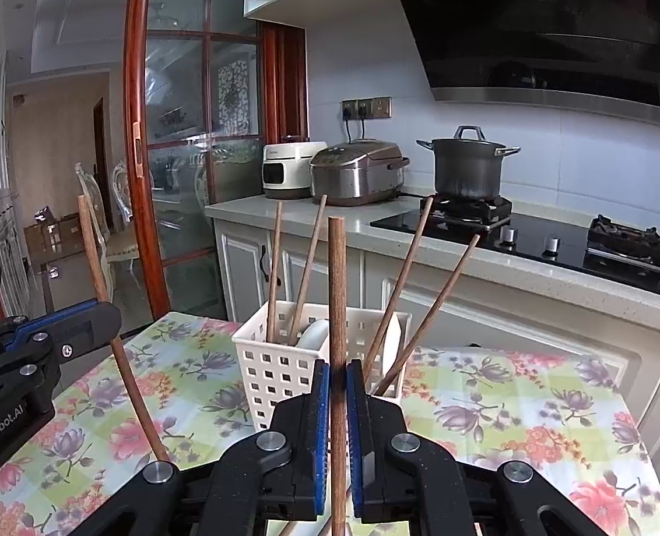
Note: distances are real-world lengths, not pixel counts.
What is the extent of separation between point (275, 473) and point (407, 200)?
1236 millimetres

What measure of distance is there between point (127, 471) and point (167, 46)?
5.048 feet

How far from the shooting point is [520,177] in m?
1.069

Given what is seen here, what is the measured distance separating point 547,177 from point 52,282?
4.454 metres

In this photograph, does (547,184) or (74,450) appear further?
(547,184)

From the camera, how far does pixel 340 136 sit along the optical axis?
1571mm

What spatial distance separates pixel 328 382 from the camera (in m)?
0.123

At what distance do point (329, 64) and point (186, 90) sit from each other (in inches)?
25.71

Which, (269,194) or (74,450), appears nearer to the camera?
(74,450)

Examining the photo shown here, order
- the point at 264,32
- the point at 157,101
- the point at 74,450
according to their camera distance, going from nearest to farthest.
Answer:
1. the point at 74,450
2. the point at 157,101
3. the point at 264,32

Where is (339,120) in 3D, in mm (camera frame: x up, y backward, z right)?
(673, -1544, 39)

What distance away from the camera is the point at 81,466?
29.8 centimetres

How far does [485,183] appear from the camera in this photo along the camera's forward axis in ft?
2.820

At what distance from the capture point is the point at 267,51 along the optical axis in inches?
59.63

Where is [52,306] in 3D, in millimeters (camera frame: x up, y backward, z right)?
(-304, -2489, -2462)

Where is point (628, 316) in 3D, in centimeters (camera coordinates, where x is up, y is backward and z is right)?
(-7.5, -45.6, 51.2)

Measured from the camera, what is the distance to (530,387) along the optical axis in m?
0.425

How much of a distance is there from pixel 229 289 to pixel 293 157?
596 mm

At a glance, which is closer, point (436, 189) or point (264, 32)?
point (436, 189)

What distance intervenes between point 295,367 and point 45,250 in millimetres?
5624

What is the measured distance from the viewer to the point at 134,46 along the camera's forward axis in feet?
3.473

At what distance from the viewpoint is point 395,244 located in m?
0.788

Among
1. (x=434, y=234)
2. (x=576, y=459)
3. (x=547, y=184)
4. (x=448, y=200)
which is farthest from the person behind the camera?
(x=547, y=184)
